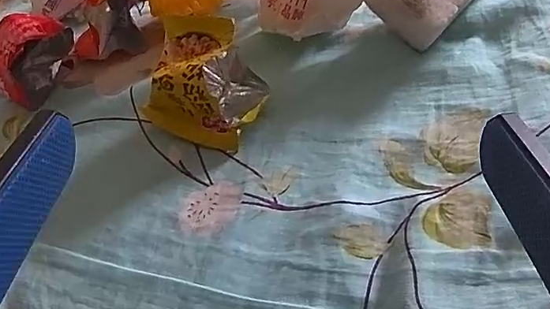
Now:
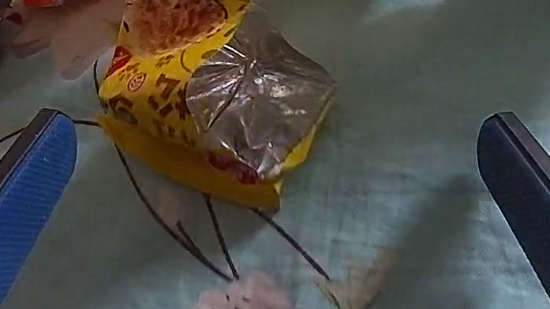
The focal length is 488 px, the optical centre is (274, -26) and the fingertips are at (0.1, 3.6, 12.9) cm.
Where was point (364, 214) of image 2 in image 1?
[283, 150]
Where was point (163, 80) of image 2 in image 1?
[188, 75]
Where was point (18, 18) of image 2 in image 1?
[71, 64]
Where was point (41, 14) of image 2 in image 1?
[86, 64]
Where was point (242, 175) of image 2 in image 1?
[219, 128]
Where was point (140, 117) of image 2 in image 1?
[174, 88]
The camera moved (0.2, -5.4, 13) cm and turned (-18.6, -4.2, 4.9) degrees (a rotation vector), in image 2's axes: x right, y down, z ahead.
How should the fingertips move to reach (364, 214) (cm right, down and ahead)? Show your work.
Same point in image 1: (283, 150)
Lens distortion: noticeable, but triangulation still works here
Without the rotation = (283, 150) rotated by (18.6, 4.2, -4.9) degrees = (325, -18)
Disparity in y = -18 - 214 = -232 px
Pixels from centre = -18 - (-26) = 8 px
Depth = (focal length · move down - pixels from centre · move ahead) / disparity = (488 · (-5.4) - 8 · 13) / (-232) = (-2635.2 - 104) / (-232) = -2739.2 / (-232) = 11.8 cm
Right of the camera ≈ 2.4 cm
Down from the camera ≈ 6.4 cm
From the fingertips = (right, down, depth) - fingertips = (2.4, 6.4, 11.8) - (0.1, 3.6, 12.9) = (2.3, 2.8, -1.1) cm
Between the fingers? no
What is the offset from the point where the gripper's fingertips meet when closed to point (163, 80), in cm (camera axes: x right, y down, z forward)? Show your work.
Same point in image 1: (188, 75)
Lens distortion: small
Without the rotation = (188, 75) rotated by (18.6, 4.2, -4.9) degrees = (228, -80)
Disparity in y = -80 - 80 = -160 px
Pixels from centre = -80 - (-26) = -54 px
Depth = (focal length · move down - pixels from centre · move ahead) / disparity = (488 · (-5.4) - (-54) · 13) / (-160) = (-2635.2 - (-702)) / (-160) = -1933.2 / (-160) = 12.1 cm
Right of the camera = (x - centre x) · depth / focal length = (163 - 274) · 12.1 / 488 = -2.8 cm
Down from the camera = (y - centre y) · depth / focal length = (80 - (-26)) · 12.1 / 488 = 2.6 cm
From the fingertips = (right, down, depth) - fingertips = (-2.8, 2.6, 12.1) - (0.1, 3.6, 12.9) = (-2.9, -1.0, -0.8) cm
Between the fingers? maybe
